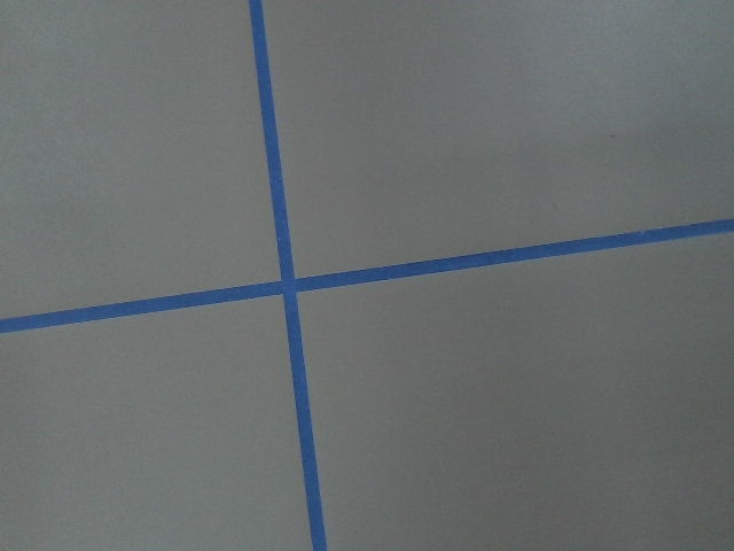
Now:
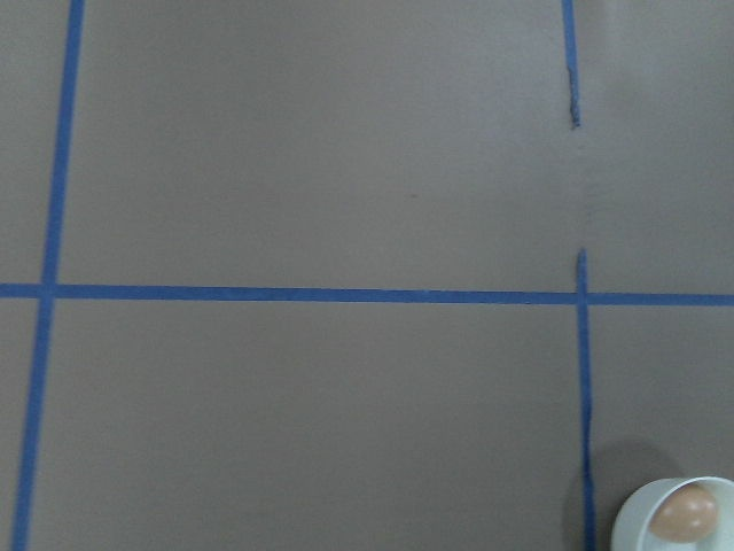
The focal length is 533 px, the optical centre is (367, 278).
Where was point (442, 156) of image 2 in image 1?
[636, 90]
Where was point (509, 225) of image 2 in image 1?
[719, 149]
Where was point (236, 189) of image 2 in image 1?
[438, 162]
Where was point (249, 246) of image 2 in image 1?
[460, 215]
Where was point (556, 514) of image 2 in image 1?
out of view
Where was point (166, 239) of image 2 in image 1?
[383, 221]
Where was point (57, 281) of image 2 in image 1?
[295, 276]
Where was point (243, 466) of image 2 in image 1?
[493, 425]
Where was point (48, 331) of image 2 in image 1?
[296, 322]
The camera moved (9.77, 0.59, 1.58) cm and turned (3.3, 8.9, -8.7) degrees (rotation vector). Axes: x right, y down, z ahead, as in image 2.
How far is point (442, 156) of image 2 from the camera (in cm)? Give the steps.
In image 1: (636, 90)
Lens distortion: small
Corrected for the turn = (636, 90) rotated by (-3.3, -8.9, 8.7) degrees = (556, 168)
Disparity in x = 556 - 442 = 114 px
Pixels from centre = 556 - 367 = 189 px
Depth = (focal length * move right - pixels from centre * move ahead) / disparity = (533 * 9.77 - 189 * 1.58) / 114 = (5207.41 - 298.62) / 114 = 4908.79 / 114 = 43.1 cm
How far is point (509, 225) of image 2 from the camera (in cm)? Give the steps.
In image 1: (719, 149)
Lens distortion: small
Corrected for the turn = (719, 149) rotated by (-3.3, -8.9, 8.7) degrees = (619, 234)
Disparity in x = 619 - 509 = 110 px
Pixels from centre = 619 - 367 = 252 px
Depth = (focal length * move right - pixels from centre * move ahead) / disparity = (533 * 9.77 - 252 * 1.58) / 110 = (5207.41 - 398.16) / 110 = 4809.25 / 110 = 43.7 cm
